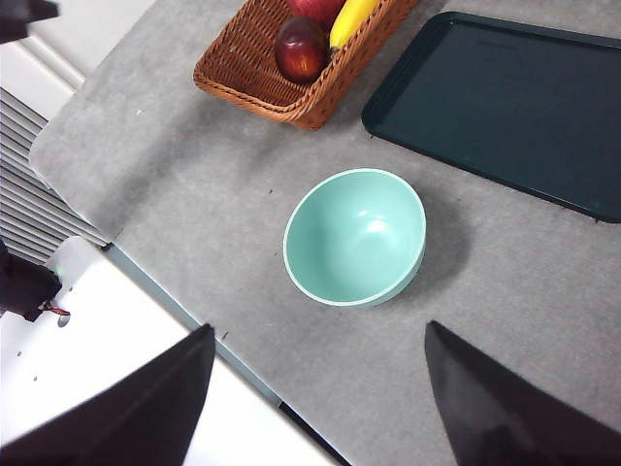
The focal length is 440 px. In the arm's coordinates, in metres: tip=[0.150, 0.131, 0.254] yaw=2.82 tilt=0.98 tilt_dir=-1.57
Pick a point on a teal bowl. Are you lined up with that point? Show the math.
Teal bowl: pixel (356, 238)
Where the gripper would land if lowered straight down: (460, 432)
Offset right in the image ≈ -0.063 m
Offset up in the image ≈ 0.160 m
Image right, in the arm's axes = (cos(yaw), sin(yaw)) = (cos(2.82), sin(2.82)) = (-0.949, 0.316)
Image up, in the arm's axes = (-sin(yaw), cos(yaw)) = (-0.316, -0.949)
Move = offset right · image right + offset up · image up = -0.063 · (-0.949, 0.316) + 0.160 · (-0.316, -0.949) = (0.009, -0.172) m
Target = tip + move = (0.150, 0.131) + (0.009, -0.172) = (0.159, -0.041) m
Length of the move = √(0.009² + (-0.172)²) = 0.172 m
Lined up (within 0.02 m)? 0.172 ≥ 0.02, so no
